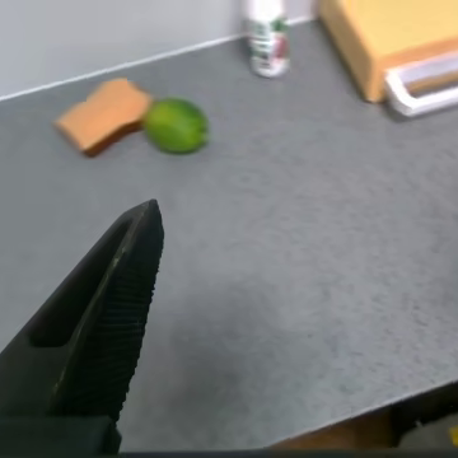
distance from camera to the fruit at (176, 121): 49.3 cm.
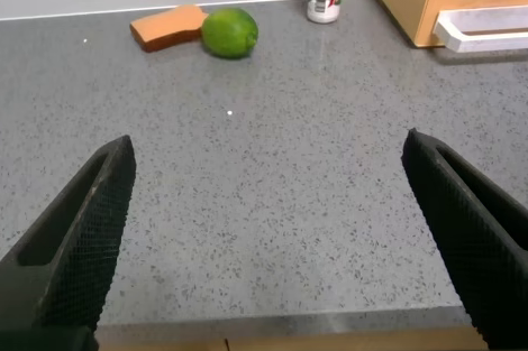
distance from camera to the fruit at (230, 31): 47.5 cm.
